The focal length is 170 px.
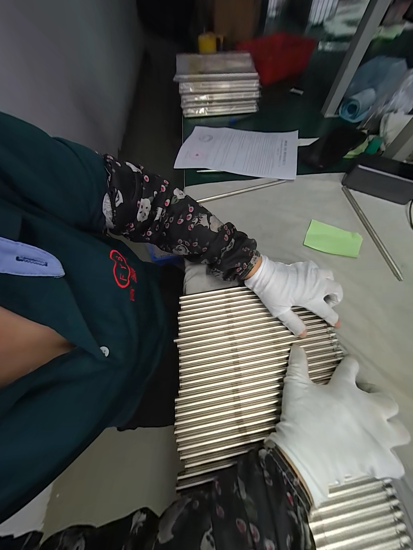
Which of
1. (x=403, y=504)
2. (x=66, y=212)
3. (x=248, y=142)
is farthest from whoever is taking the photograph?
(x=248, y=142)

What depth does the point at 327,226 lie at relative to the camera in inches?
13.57

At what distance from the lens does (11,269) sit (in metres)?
0.121

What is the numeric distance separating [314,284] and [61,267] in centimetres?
29.1

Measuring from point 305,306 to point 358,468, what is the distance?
16.5cm

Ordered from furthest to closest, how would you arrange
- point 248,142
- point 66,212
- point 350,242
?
point 248,142 → point 350,242 → point 66,212

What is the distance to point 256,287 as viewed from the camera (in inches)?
9.98

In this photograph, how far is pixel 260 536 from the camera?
12.9cm

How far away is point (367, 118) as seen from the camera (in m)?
0.498

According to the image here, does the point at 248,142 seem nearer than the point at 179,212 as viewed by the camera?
No

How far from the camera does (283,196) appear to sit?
388mm

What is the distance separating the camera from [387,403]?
7.23 inches

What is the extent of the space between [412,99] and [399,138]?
0.909 feet

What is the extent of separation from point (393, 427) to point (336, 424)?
0.189 ft

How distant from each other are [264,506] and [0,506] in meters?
0.186

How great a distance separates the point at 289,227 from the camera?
0.352m

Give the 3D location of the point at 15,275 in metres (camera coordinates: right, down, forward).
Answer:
(-0.134, 0.000, 0.122)

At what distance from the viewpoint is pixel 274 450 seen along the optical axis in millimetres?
166

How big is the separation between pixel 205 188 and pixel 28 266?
0.366m

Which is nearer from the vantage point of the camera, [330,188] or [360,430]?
[360,430]

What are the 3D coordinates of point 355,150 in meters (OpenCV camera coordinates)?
(0.386, -0.323, 0.454)

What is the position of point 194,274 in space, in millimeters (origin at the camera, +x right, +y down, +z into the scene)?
(-22, -1, 305)

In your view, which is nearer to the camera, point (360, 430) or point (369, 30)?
point (360, 430)
